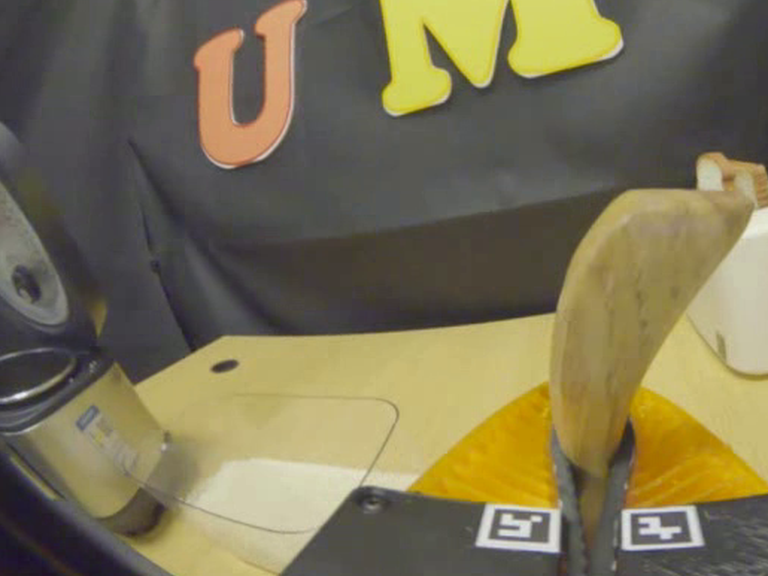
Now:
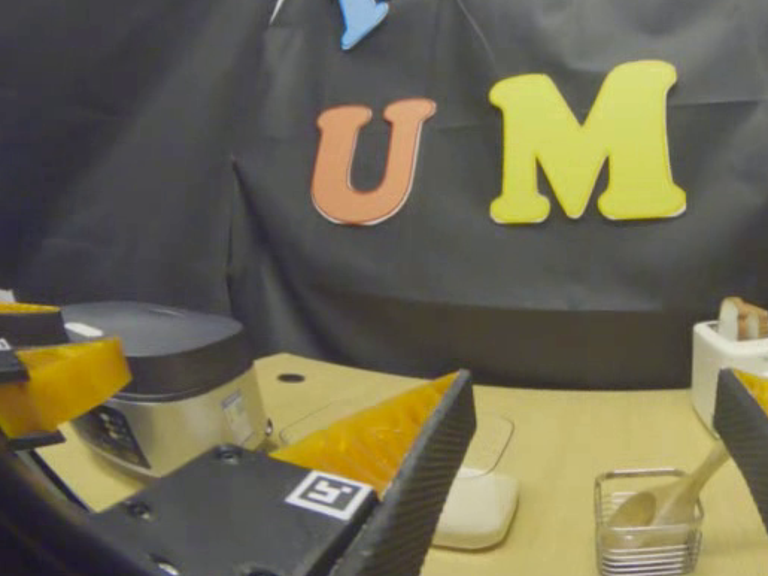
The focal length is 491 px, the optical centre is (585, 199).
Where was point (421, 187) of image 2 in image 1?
[304, 97]
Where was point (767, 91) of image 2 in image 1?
out of view
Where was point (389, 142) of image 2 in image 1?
[265, 58]
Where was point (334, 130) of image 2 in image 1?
[210, 65]
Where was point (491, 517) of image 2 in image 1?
hidden
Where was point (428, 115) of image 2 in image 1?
[300, 14]
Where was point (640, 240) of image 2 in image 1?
[573, 99]
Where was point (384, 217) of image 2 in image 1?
[273, 145]
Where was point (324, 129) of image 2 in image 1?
[200, 68]
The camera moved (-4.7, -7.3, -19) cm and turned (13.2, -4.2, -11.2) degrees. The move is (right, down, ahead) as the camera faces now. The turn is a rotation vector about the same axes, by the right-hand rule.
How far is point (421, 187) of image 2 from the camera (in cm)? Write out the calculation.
Match in image 1: (304, 97)
Lens distortion: too large to triangulate
Estimated depth: about 94.8 cm
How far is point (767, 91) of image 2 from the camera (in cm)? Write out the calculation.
Match in image 1: out of view, so can't triangulate
Estimated depth: about 78.3 cm
